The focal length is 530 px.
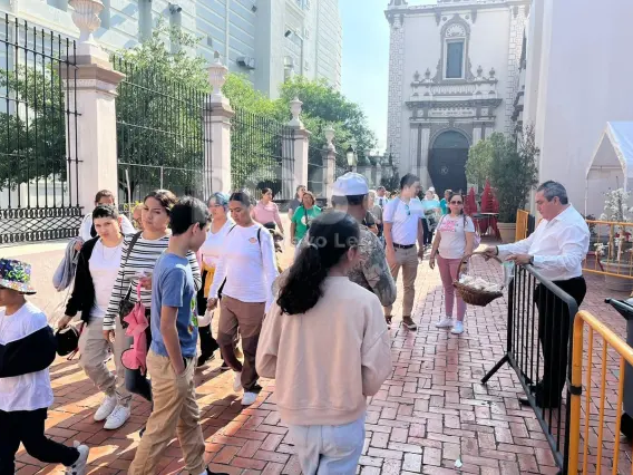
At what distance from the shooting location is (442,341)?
6.13 meters

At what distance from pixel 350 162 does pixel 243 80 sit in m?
9.67

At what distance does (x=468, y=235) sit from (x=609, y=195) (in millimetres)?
6874

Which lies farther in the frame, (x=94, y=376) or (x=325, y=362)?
(x=94, y=376)

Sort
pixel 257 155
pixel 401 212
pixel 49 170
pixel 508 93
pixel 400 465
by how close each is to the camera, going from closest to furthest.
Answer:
1. pixel 400 465
2. pixel 401 212
3. pixel 49 170
4. pixel 257 155
5. pixel 508 93

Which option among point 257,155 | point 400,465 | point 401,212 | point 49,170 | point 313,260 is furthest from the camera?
point 257,155

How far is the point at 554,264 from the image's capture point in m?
4.09

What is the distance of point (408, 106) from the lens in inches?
1362

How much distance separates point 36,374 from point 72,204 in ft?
15.6

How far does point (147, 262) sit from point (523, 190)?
54.5ft

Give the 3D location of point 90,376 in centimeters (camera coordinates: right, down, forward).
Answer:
(-164, 101, 389)

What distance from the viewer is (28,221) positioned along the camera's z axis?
250 inches

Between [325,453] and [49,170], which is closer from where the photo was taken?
[325,453]

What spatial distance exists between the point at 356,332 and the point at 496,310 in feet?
20.5

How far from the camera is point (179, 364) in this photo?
9.00 ft

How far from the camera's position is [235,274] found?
13.8 ft

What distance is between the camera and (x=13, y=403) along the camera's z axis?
9.11ft

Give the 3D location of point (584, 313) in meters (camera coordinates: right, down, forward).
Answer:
(1.44, 0.41, 2.87)

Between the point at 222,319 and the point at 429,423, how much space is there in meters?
1.79

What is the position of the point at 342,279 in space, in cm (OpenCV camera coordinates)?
(10, 16, 208)

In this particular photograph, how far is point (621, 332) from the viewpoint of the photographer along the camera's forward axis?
636 centimetres

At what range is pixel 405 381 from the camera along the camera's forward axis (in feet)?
15.8

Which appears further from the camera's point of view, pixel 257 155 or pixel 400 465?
pixel 257 155
